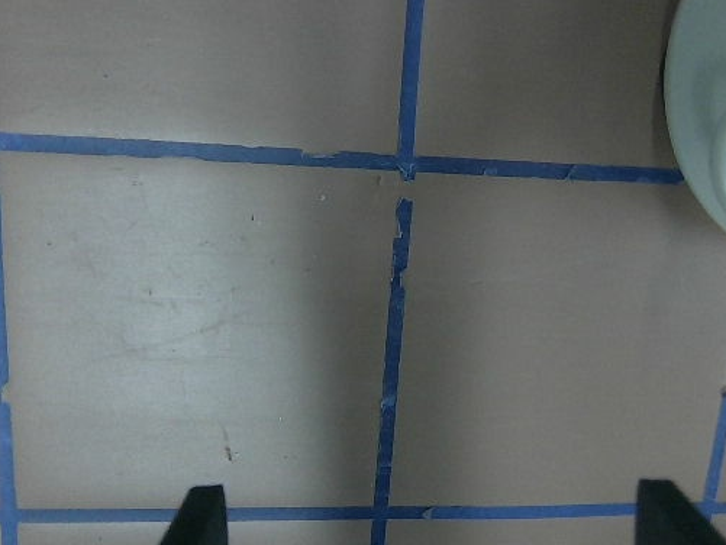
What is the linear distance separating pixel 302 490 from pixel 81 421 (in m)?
0.15

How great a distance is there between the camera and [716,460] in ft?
1.57

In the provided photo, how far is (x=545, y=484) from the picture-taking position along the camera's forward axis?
469 mm

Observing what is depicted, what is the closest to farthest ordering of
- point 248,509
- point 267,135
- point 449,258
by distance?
point 267,135
point 449,258
point 248,509

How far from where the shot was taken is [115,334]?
1.364ft

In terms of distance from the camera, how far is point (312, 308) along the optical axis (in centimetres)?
42.3

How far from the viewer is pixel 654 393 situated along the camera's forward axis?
46.0 cm

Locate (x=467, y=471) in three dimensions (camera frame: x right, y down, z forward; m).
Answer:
(0.071, 0.136, 0.462)

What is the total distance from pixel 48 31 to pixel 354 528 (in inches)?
14.31

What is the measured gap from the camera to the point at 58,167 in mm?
388

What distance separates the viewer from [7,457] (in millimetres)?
429

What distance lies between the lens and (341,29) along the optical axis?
0.38 meters

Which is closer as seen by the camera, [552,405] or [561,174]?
[561,174]

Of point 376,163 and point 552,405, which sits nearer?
point 376,163

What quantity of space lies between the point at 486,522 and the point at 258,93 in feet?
1.07

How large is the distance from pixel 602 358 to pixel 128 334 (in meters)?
0.31

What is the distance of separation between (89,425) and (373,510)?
19.5 cm

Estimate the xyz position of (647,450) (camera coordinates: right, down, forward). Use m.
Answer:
(0.199, 0.124, 0.470)

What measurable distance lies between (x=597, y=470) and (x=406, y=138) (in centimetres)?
26.8

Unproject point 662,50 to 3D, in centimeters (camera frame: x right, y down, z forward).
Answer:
(18.2, -13.5, 40.2)

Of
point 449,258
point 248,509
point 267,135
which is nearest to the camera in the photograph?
point 267,135

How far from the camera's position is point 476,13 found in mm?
387
